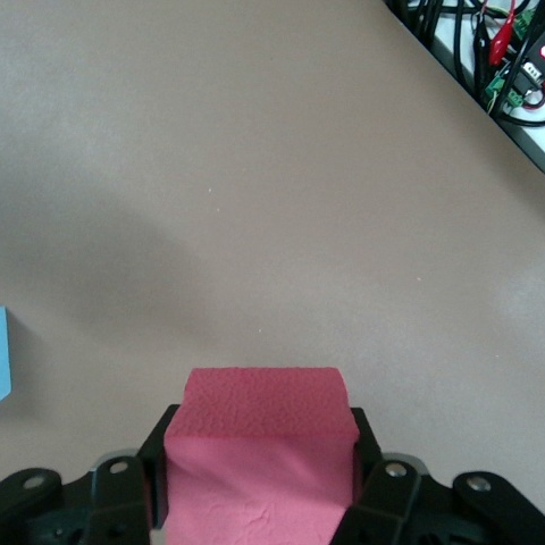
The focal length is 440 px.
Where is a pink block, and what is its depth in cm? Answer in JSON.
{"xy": [260, 439], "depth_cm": 12.4}
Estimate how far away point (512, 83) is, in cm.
34.2
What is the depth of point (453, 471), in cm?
37.2
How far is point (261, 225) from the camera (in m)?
0.322
